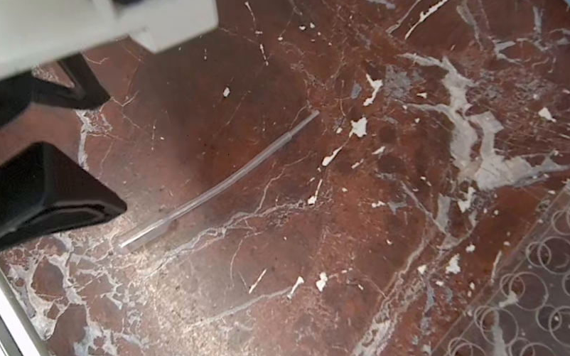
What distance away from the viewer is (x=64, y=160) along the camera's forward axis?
0.171m

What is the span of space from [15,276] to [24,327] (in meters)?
0.030

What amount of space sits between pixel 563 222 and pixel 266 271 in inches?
5.99

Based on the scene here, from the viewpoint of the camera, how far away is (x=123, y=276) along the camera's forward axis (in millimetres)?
291

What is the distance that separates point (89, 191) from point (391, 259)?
0.155m

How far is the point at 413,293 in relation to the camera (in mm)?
257

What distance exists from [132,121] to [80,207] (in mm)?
120

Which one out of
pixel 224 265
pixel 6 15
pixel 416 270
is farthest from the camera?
pixel 224 265

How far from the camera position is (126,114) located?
30.4 cm

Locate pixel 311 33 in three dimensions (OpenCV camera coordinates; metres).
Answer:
(0.015, -0.083, 0.284)

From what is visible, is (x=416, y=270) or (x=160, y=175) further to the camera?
(x=160, y=175)

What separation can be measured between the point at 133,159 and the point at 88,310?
88 mm

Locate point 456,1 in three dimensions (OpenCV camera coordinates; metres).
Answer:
(0.097, -0.095, 0.269)

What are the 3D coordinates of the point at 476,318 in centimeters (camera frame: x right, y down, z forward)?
(9.3, 6.3, 25.0)

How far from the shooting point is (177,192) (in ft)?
0.952

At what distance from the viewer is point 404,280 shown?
0.849ft

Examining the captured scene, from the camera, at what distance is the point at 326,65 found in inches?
11.02

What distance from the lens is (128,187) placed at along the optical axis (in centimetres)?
29.7

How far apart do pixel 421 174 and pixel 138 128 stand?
173 mm

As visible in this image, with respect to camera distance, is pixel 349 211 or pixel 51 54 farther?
pixel 349 211

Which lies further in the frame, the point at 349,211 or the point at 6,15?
the point at 349,211

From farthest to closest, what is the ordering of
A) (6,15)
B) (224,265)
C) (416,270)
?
(224,265) > (416,270) > (6,15)

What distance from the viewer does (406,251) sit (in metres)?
0.260
